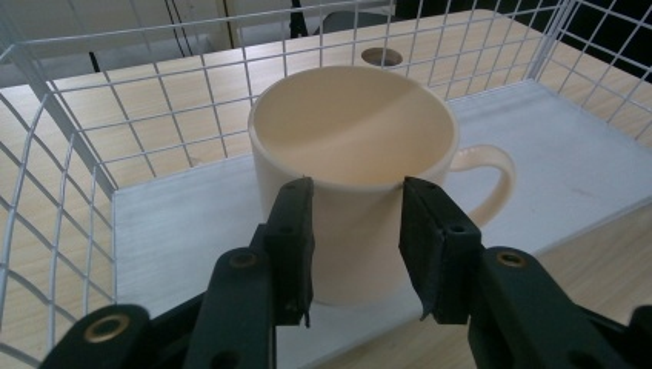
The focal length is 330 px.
**Question:** Could you estimate how far the cream mug at (354,122) is from the camera? A rough figure will do.
**Answer:** 177 mm.

**Question:** Is the point at (611,229) nearer the camera than the point at (331,299), or is it the reverse?
**Answer:** The point at (331,299).

**Question:** How far from the camera would you say the point at (548,119) is? A rough figure will do.
**Answer:** 289 mm.

**Question:** Tell me the distance between the camera and the point at (196,128). A rough figure will do.
**Answer:** 290 mm.

**Question:** Work out how far the point at (271,183) is from the camera's viewpoint. A rough figure will do.
**Answer:** 115 mm.

**Question:** Camera distance of the point at (552,172)? A rough figure will do.
**Answer:** 243 mm.

**Question:** how far is it the point at (552,172) to the cream mug at (354,122)
A rough figure will do.
**Answer:** 167 mm.

